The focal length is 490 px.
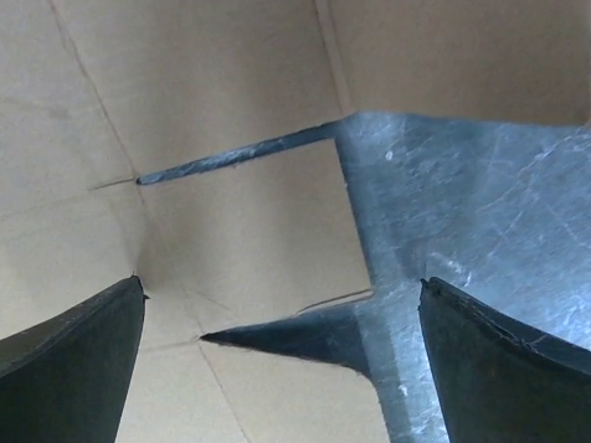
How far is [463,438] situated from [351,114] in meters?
0.085

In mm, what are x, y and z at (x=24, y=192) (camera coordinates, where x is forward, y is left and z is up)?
(141, 80, 8)

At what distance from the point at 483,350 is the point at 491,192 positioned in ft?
0.176

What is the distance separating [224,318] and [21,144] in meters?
0.081

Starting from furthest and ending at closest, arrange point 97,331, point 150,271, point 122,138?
point 150,271 > point 122,138 > point 97,331

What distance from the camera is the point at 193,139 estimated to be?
13.3 centimetres

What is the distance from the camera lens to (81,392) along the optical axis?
102mm

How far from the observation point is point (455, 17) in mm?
118

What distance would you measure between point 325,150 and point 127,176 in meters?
0.057

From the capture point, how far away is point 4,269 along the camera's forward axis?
15.4 cm

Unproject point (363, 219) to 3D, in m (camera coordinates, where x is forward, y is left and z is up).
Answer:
(0.145, -0.020, 0.001)

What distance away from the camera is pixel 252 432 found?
19.0 centimetres

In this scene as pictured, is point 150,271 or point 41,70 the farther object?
point 150,271

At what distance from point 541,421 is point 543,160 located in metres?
0.079

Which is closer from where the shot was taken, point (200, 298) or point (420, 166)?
point (420, 166)

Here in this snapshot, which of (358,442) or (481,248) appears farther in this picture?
(358,442)

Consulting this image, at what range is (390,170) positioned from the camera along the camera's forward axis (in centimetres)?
13.7

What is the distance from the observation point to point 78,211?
144 millimetres

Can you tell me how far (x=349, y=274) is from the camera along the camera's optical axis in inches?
6.01

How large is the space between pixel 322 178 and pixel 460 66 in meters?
0.046

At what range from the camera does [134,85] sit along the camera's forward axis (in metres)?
0.126

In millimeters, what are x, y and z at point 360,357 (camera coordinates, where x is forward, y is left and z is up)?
(171, -23, -48)

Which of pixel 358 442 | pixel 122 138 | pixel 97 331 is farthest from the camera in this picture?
pixel 358 442
